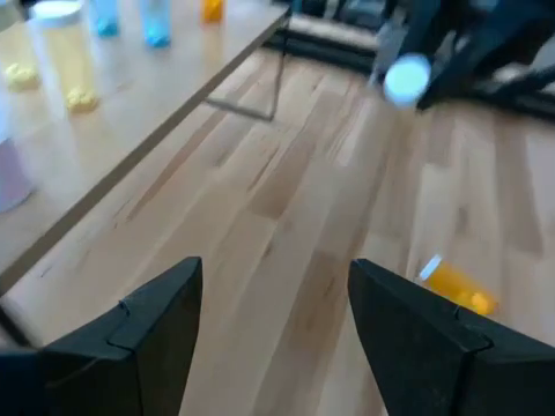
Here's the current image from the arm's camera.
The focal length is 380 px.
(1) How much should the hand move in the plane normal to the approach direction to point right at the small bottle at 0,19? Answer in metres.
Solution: 0.169 to the left, then 0.090 up
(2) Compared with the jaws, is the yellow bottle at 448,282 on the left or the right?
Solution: right
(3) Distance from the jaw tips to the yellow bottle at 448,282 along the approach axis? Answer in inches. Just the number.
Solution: 7.7
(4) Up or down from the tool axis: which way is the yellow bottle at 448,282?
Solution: down
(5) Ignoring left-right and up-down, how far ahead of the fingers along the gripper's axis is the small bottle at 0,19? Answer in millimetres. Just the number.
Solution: 167
